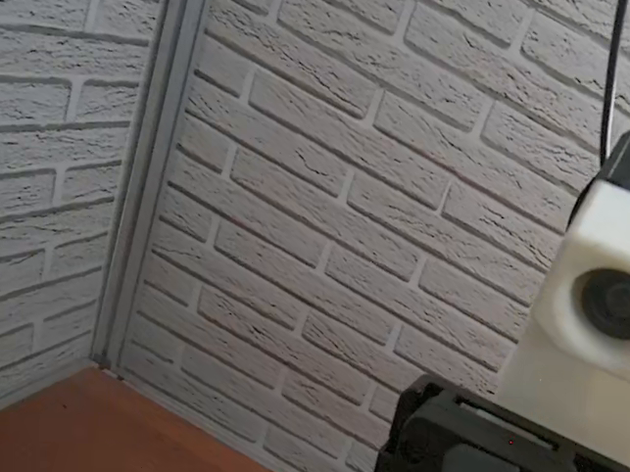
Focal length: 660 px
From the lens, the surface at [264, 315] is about 92.5 centimetres away.
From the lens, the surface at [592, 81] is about 69.1 centimetres away.
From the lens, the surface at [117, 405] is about 87.8 centimetres away.
